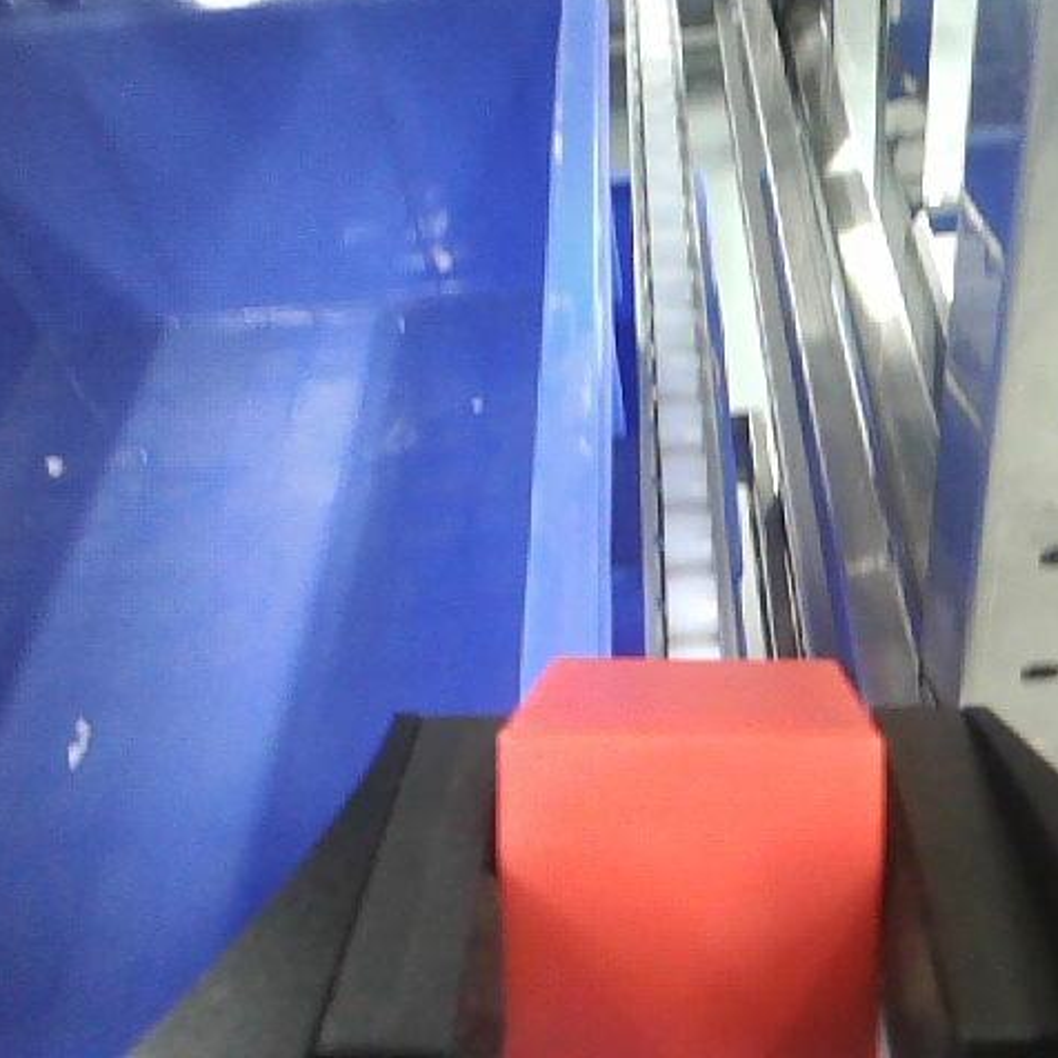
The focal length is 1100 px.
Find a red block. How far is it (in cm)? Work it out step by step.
Position in the image: (692, 850)
Endpoints: (496, 857), (885, 857)
Apparent span = 885 - 496 = 389 px
True span ≈ 3.2 cm
Depth = focal length · true span / apparent span = 1100 · 3.2 / 389 = 9.0 cm
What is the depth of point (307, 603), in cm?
47.5
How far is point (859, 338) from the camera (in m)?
0.565
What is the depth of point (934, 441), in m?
0.518
